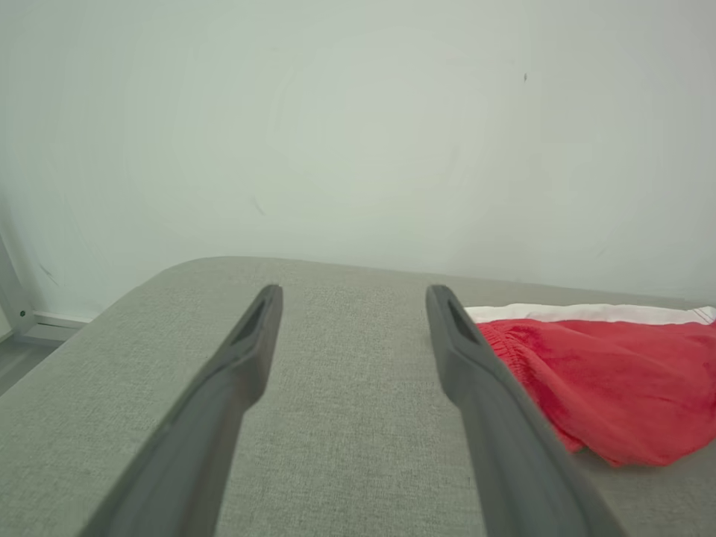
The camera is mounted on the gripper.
Q: Range to the surface at (71, 261)?
1) 17 centimeters 2) 33 centimeters 3) 65 centimeters
A: 3)
Q: Could you check which is nearer to the camera, the surface at (182, 48) or the surface at (514, 353)?
1) the surface at (514, 353) 2) the surface at (182, 48)
A: 1)
Q: Identify the one closer to the camera: the surface at (691, 476) or the surface at (178, 236).
1) the surface at (178, 236) 2) the surface at (691, 476)
A: 2)
Q: Estimate the camera's range to the surface at (14, 291).
1) 62 centimeters 2) 34 centimeters 3) 113 centimeters 4) 204 centimeters
A: 1)
Q: is the surface at (379, 165) further away than 30 centimeters from cam
1) No 2) Yes
A: 2)
